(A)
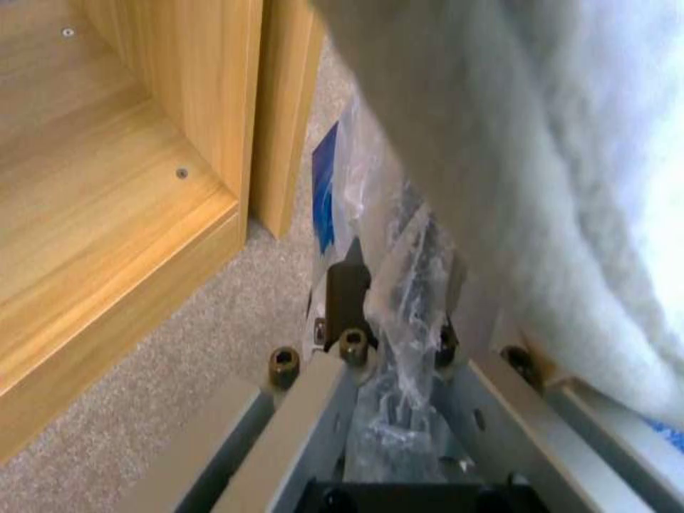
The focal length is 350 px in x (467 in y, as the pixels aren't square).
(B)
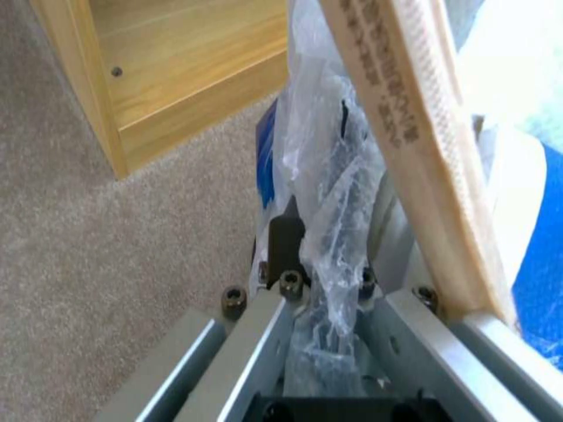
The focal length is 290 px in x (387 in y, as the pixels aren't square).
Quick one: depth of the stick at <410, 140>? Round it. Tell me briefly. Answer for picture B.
It's about 6 cm away.

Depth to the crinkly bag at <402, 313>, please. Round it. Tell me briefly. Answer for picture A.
Around 10 cm.

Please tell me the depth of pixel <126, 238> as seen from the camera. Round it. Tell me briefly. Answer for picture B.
Estimated at 42 cm.

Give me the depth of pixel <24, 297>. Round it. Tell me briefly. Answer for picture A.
Roughly 33 cm.

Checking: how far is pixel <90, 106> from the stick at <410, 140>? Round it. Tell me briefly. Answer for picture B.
Roughly 46 cm in a straight line.

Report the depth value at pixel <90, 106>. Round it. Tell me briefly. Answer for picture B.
Looks like 40 cm.

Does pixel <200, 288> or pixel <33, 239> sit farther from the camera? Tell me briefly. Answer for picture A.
Looks like pixel <200, 288>.

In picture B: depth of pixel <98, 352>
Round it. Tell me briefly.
The depth is 37 cm.

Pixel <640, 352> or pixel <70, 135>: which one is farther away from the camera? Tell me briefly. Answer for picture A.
Pixel <70, 135> lies farther out.

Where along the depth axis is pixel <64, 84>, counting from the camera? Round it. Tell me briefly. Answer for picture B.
Roughly 48 cm.

